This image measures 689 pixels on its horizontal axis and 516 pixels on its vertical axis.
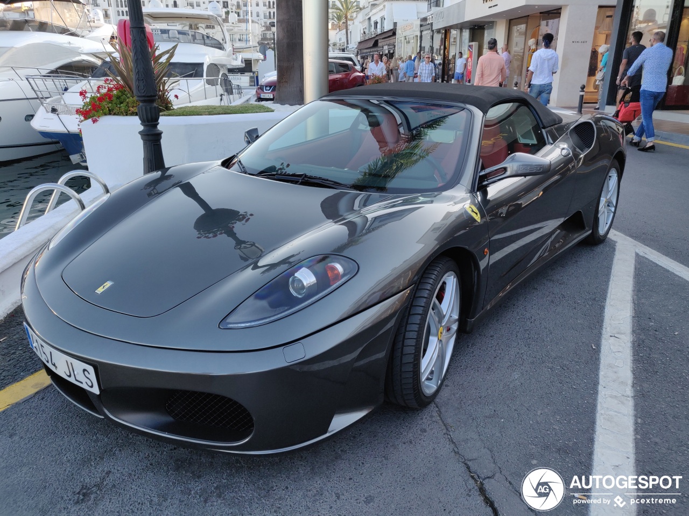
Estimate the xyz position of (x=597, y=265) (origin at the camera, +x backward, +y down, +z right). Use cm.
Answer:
(-397, 5, 188)

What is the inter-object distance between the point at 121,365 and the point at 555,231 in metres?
2.69

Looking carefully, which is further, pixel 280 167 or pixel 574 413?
pixel 280 167

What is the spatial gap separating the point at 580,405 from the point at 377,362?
3.61 ft

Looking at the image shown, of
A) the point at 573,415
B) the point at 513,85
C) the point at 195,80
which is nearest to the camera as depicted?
the point at 573,415

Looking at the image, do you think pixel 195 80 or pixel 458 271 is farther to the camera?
pixel 195 80

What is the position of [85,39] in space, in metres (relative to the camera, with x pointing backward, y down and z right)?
(-14.05, -5.75, -6.81)

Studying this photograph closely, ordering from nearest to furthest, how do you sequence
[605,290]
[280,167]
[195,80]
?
[280,167]
[605,290]
[195,80]

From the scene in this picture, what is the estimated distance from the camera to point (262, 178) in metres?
2.77

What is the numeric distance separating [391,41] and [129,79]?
36.3 meters

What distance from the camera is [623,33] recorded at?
537 inches

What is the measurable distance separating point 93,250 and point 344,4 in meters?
78.7

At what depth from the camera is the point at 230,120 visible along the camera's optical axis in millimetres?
6305

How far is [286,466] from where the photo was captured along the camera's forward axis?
2025mm

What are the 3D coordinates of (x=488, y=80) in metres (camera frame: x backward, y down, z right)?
(-10.97, -3.65, 2.95)

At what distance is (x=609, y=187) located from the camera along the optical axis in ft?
13.8

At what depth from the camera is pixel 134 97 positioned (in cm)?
661

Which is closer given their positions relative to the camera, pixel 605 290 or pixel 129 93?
pixel 605 290

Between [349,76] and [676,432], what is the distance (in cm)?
1625

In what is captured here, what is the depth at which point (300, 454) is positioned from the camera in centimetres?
208

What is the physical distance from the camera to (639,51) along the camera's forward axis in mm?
10031

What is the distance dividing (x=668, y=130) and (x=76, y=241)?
11161 millimetres

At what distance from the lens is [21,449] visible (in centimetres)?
209
